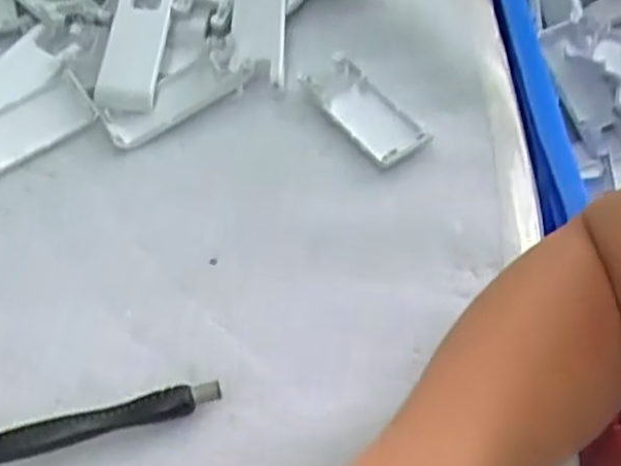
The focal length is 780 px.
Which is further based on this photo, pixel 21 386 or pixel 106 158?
pixel 106 158

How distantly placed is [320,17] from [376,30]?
4.3 cm

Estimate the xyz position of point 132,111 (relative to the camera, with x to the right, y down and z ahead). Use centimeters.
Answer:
(-11.8, -8.0, 52.7)

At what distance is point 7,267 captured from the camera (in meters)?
0.47

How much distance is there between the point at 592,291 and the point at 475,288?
0.280 ft

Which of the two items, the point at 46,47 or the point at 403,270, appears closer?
the point at 403,270

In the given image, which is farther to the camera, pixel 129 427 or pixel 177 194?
pixel 177 194

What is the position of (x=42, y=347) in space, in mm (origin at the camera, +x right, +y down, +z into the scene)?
(-149, 64, 445)

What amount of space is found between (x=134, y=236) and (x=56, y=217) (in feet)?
0.18

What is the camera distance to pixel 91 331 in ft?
1.47

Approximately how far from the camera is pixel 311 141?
502 millimetres

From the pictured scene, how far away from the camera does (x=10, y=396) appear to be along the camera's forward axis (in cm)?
42.5

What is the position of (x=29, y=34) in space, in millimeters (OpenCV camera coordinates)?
(-200, -141, 570)

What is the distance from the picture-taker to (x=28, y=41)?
1.858 ft

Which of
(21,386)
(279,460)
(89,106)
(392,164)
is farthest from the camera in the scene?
(89,106)

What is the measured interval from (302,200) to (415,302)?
0.309 ft

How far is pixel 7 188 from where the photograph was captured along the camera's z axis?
1.663 feet

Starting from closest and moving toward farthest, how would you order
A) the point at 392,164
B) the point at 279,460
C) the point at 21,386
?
the point at 279,460, the point at 21,386, the point at 392,164

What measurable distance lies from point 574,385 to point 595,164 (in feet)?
0.87

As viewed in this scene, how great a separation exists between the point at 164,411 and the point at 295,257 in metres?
0.11

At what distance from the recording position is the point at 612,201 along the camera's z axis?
1.213ft

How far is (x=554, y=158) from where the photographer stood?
562mm

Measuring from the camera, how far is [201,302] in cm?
43.9
